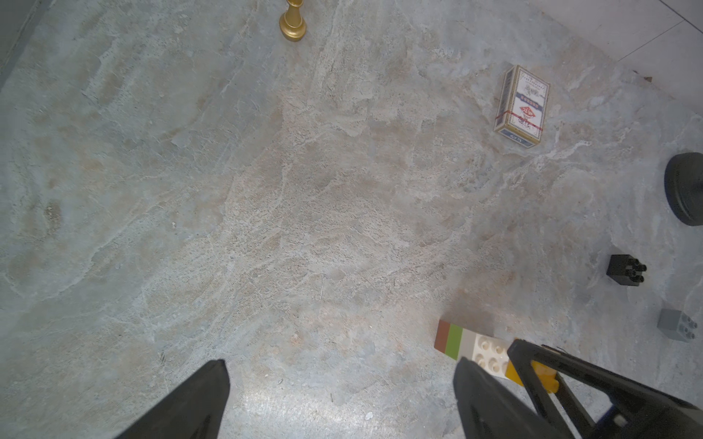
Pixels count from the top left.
nearer of the lime green brick at (455, 340) and the card box at (520, 106): the lime green brick
depth to the brass pawn at (292, 22): 26.0 centimeters
the card box at (520, 106) physical width: 6.3 centimeters
